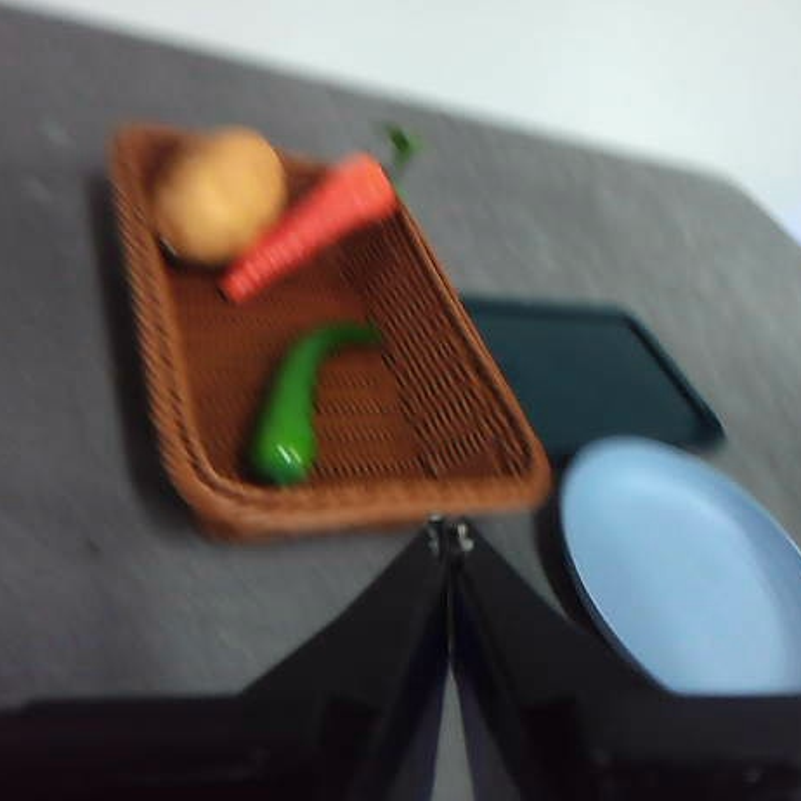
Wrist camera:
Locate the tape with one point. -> Not found.
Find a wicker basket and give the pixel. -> (210,489)
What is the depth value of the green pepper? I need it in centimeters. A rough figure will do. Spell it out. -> Forty centimetres.
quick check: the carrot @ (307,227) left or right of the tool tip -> Left.
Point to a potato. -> (217,189)
